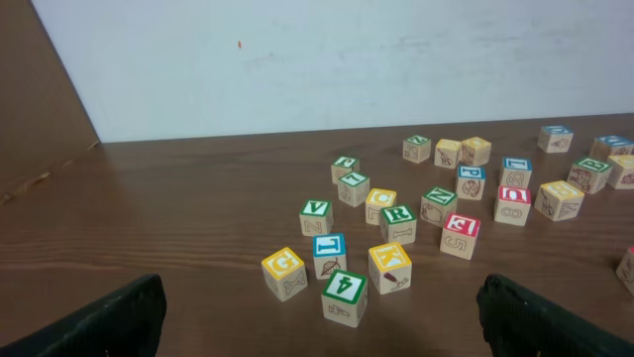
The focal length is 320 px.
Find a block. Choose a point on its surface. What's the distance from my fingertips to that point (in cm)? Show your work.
Where the fingertips would meet: pixel (316, 292), depth ≈ 9.5 cm
Block: pixel (282, 266), depth ≈ 28.8 cm
Forward = object depth - fingertip depth = 28.8 - 9.5 = 19.3 cm
Right of the fingertips ≈ -3.2 cm
Down from the fingertips ≈ 4.4 cm
Distance = sqrt(forward^2 + right^2 + down^2) = sqrt(19.3^2 + (-3.2)^2 + 4.4^2) = 20.1 cm
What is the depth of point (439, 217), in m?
0.350
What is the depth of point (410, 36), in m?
0.525
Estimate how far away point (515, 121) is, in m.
0.572
